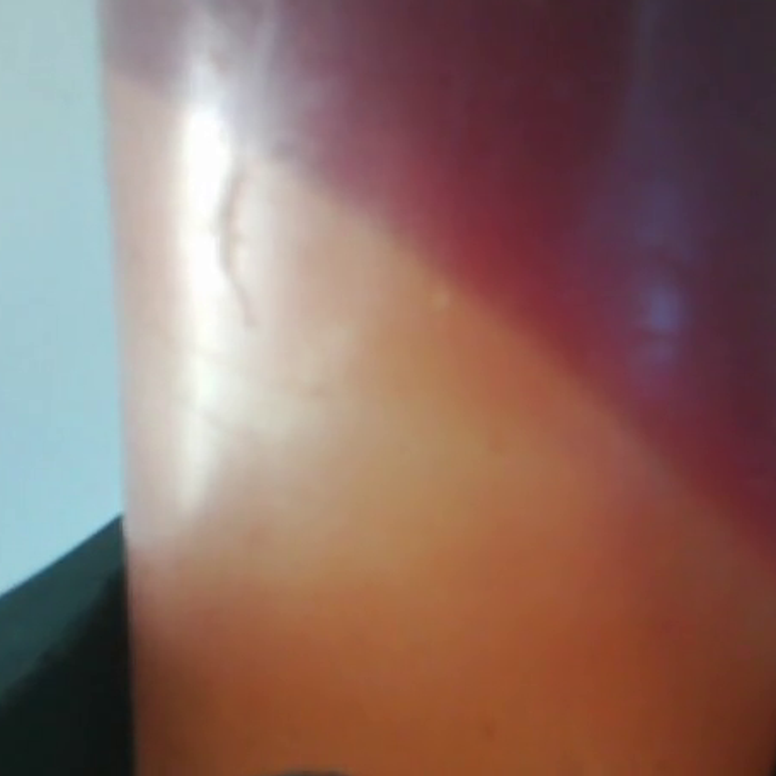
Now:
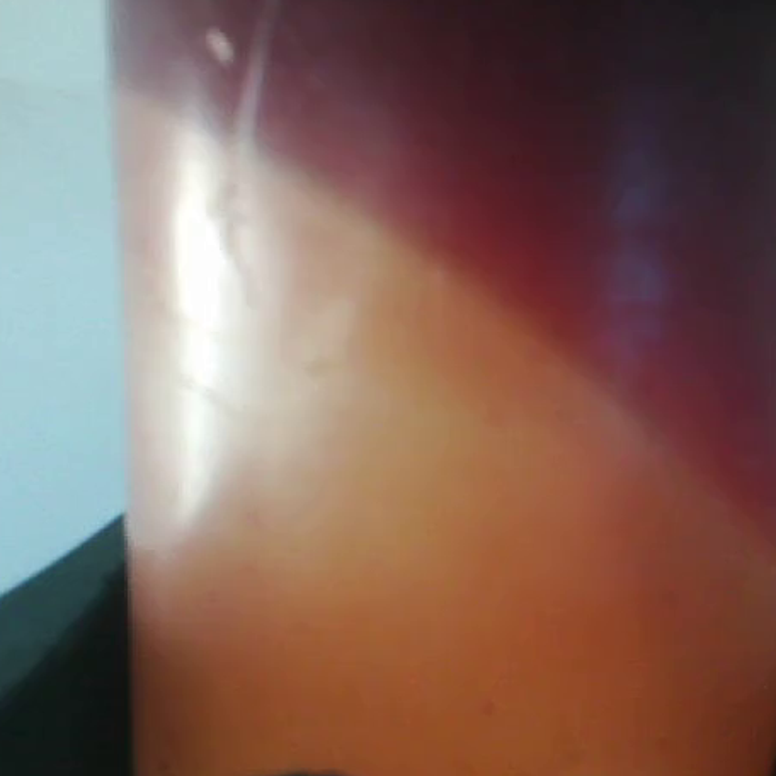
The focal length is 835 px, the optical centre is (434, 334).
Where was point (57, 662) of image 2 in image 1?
on the gripper
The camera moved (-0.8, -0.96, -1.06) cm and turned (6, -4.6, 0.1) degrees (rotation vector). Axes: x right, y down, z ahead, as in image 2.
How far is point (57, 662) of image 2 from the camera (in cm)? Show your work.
Match in image 1: it moves with the camera, so can't triangulate
Depth ≈ 7.4 cm
